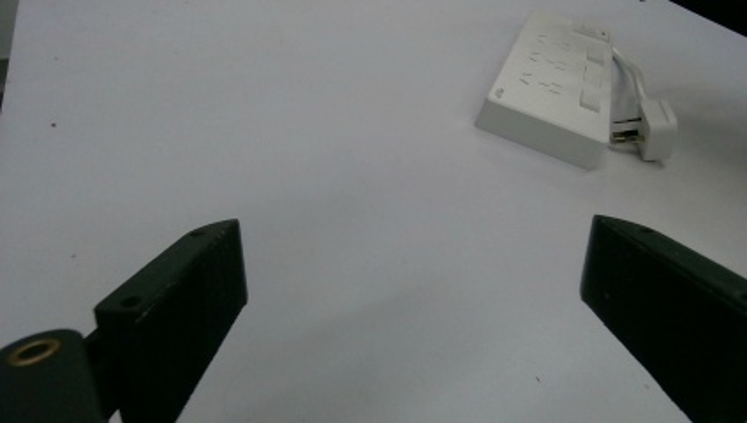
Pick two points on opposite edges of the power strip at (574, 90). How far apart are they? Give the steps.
Real size ≈ 12.6 cm
Edges: (505, 64), (676, 130)
Size in the image = sqrt((676 - 505)^2 + (130 - 64)^2) = 183 px
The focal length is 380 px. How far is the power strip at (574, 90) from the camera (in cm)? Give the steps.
Depth = focal length * real size / size in the image = 380 * 12.6 / 183 = 26.2 cm
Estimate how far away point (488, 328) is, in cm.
17.3
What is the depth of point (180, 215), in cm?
19.0
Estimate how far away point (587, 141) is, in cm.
25.1
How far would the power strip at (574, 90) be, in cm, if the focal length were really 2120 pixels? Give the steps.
Depth = focal length * real size / size in the image = 2120 * 12.6 / 183 = 146.0 cm
